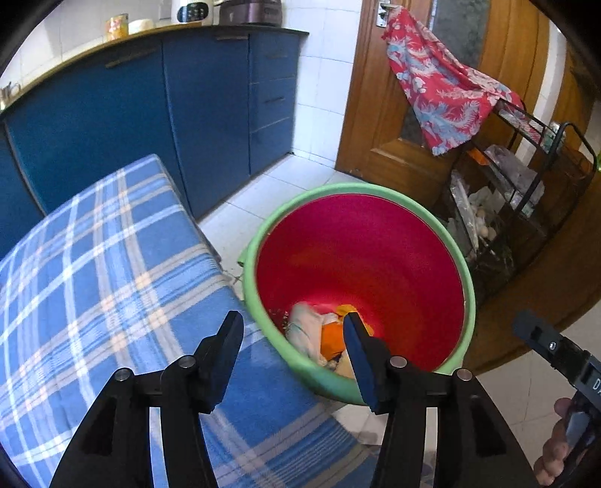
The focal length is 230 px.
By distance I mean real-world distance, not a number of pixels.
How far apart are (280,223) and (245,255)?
0.174 feet

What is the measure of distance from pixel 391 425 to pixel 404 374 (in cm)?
2.3

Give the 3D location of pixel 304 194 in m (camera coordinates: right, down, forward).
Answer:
(0.010, -0.073, 0.267)

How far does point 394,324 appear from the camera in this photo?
1.184ft

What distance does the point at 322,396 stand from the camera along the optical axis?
13.7 cm

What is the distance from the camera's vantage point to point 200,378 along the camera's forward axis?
0.070 metres

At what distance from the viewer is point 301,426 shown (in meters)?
0.110

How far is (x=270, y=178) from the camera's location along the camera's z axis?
46.61 inches

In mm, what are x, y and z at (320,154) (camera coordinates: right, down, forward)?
(150, -607, 1275)

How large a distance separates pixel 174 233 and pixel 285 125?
1.175 meters

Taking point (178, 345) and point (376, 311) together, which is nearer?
point (178, 345)

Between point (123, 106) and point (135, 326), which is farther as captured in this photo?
point (123, 106)

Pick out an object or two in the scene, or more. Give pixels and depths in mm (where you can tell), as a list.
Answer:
- wooden door [394,124]: 904 mm
- blue plaid cloth [94,270]

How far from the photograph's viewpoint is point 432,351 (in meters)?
0.214

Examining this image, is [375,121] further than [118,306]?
Yes

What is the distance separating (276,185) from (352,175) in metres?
0.443

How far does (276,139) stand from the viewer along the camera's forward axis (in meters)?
1.136

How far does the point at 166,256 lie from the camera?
0.176 metres
